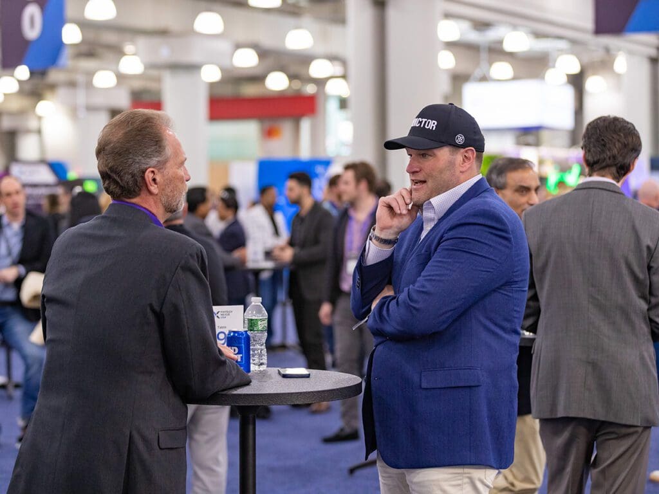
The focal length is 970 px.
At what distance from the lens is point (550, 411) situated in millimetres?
3143

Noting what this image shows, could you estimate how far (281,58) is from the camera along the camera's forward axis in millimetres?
20734

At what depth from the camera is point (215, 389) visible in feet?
7.68

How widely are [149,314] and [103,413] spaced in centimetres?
24

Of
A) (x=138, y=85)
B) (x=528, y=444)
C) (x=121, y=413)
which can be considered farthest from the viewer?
(x=138, y=85)

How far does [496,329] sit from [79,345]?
104 cm

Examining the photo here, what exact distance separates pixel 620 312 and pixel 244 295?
475 cm

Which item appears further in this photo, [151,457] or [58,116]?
[58,116]

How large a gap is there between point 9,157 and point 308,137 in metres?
11.9

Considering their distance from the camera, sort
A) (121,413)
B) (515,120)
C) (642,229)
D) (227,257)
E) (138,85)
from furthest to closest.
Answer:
(138,85) → (515,120) → (227,257) → (642,229) → (121,413)

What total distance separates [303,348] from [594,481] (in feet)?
14.1

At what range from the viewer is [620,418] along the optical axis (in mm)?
3020

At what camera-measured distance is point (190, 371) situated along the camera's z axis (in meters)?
2.25

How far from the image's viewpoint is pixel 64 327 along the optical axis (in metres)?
2.25

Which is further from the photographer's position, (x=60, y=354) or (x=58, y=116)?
(x=58, y=116)

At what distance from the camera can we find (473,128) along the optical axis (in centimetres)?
261

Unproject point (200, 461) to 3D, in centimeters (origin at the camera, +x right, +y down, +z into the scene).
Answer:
(-54, 90, 410)

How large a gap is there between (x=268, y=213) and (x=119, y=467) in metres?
9.08

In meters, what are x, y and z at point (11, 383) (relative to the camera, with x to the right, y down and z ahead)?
(-2.57, 1.11, 7.88)

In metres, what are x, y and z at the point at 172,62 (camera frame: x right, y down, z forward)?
(-2.58, -3.02, 15.97)

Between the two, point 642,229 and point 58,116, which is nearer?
point 642,229

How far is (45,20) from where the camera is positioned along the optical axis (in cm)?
627

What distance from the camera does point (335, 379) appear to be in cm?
276
